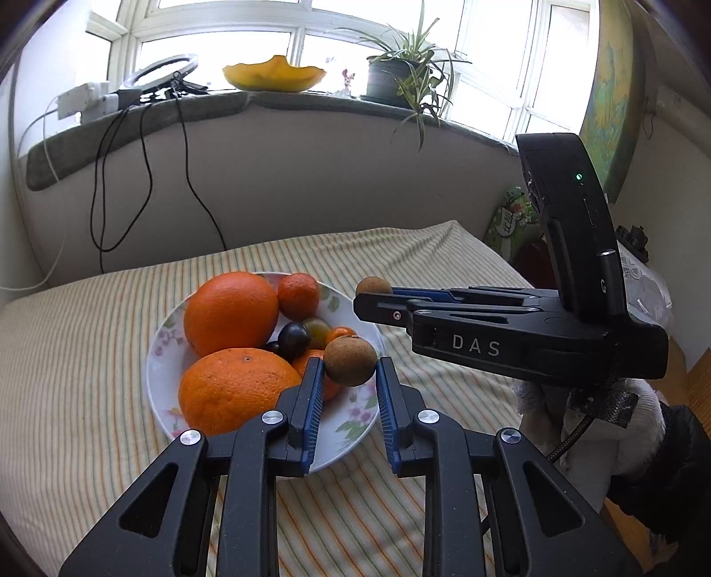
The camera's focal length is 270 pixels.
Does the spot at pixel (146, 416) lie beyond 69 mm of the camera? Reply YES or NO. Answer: YES
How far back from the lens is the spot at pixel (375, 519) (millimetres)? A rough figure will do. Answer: Looks like 127 mm.
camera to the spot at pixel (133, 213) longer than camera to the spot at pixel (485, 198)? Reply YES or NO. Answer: NO
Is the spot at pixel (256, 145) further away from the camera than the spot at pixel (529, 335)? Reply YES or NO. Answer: YES
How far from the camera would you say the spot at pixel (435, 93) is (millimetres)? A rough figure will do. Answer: The camera is 325 mm from the spot at pixel (435, 93).
